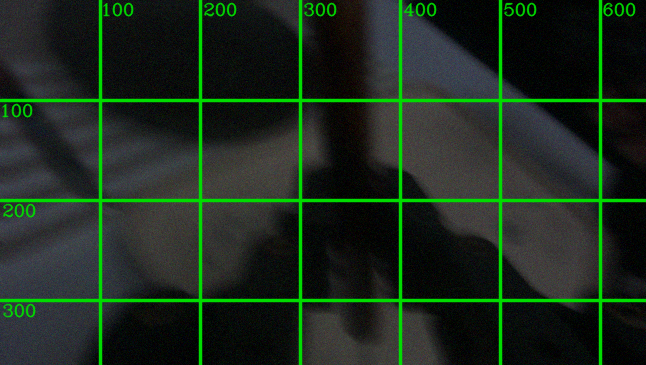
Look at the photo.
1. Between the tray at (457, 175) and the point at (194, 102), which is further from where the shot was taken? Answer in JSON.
{"estimate": "tray at (457, 175)"}
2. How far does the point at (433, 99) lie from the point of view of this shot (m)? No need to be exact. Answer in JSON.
{"estimate_m": 0.41}
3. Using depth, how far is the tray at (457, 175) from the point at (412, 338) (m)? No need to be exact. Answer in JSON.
{"estimate_m": 0.18}
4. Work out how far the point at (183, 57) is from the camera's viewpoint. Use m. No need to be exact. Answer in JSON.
{"estimate_m": 0.28}
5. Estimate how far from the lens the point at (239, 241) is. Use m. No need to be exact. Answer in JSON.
{"estimate_m": 0.20}
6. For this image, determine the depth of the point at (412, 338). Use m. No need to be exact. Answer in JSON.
{"estimate_m": 0.20}
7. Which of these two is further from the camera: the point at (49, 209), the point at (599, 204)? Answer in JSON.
{"estimate": "point at (599, 204)"}
